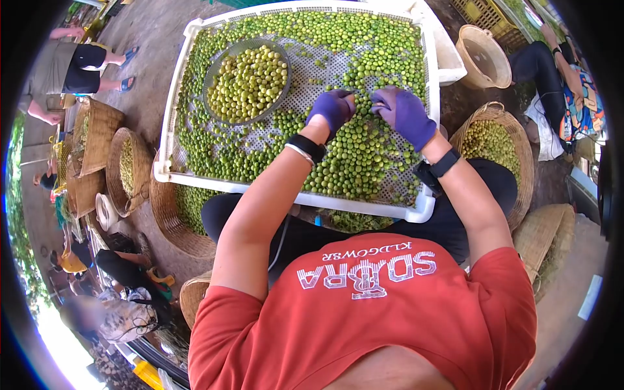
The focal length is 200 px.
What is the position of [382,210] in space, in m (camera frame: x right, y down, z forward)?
(0.161, 0.043, 0.419)

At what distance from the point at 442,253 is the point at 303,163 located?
25.1 centimetres

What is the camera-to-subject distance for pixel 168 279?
100.2 cm

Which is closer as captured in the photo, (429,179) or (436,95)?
(429,179)

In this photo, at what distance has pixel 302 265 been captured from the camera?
0.254m

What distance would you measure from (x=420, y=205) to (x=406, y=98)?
256 millimetres

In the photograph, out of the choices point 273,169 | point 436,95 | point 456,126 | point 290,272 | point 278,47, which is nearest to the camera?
point 290,272

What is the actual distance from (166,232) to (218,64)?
0.790 metres

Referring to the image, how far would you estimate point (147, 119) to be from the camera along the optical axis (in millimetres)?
925

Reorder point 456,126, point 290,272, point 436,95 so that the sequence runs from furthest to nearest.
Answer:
point 456,126, point 436,95, point 290,272

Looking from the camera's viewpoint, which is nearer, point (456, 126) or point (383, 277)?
point (383, 277)

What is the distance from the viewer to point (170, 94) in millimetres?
481

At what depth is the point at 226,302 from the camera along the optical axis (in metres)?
0.188

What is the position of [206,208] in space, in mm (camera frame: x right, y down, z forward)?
(-230, 40, 397)

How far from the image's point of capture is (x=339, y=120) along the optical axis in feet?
1.129

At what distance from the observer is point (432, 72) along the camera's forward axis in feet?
1.199

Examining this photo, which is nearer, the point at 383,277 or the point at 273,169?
the point at 383,277

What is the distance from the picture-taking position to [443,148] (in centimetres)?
27.9

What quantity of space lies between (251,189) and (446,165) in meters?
0.329

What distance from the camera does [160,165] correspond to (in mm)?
508

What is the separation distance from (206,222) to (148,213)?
42.28 inches

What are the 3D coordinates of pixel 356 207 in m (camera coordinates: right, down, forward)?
(0.102, 0.037, 0.433)

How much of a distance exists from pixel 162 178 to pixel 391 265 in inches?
25.52
